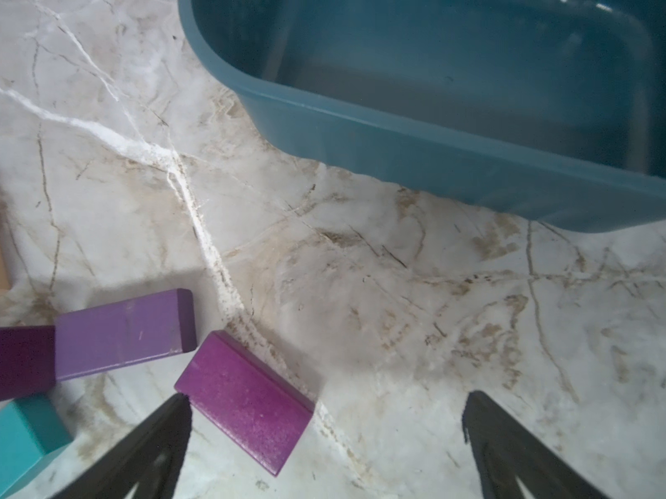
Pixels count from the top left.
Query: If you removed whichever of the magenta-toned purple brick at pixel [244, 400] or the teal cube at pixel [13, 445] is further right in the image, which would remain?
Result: the teal cube
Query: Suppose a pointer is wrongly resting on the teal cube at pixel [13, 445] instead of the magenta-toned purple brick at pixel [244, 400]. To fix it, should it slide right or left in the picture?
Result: right
